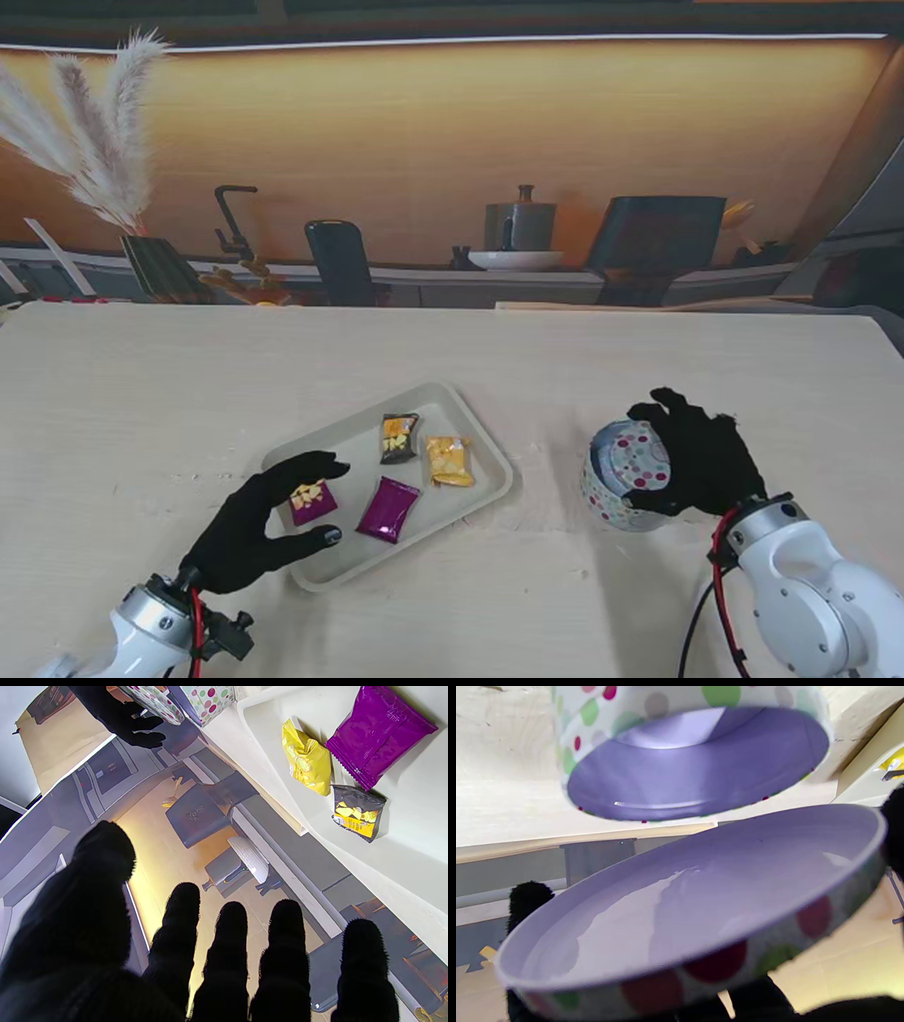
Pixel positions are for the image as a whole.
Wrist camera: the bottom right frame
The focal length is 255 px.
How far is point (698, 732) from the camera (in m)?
0.178
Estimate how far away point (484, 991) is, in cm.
34.5
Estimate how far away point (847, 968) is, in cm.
51.7
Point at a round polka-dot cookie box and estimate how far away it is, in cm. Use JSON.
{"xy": [693, 747], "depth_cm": 19.0}
